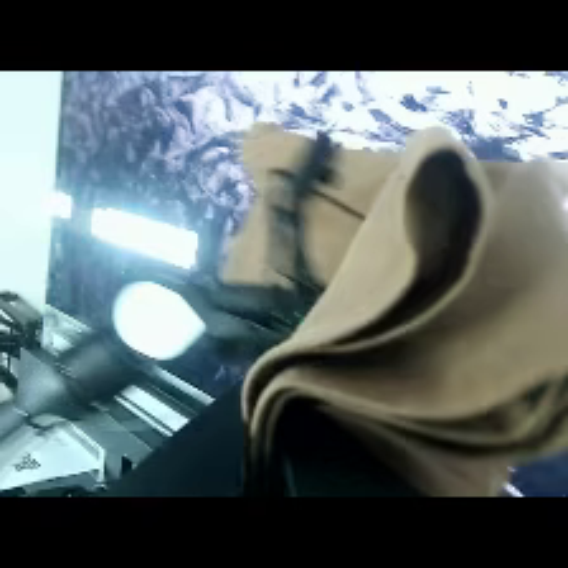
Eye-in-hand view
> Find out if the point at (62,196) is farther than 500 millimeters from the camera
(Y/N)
Y
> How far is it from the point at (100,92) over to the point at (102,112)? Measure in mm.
Roughly 33 millimeters
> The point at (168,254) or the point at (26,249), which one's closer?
The point at (168,254)
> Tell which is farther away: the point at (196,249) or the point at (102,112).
The point at (102,112)
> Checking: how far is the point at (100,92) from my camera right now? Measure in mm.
Roughly 898 millimeters
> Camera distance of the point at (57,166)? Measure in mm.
Roughly 1023 millimeters
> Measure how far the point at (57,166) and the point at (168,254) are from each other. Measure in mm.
Roughly 387 millimeters
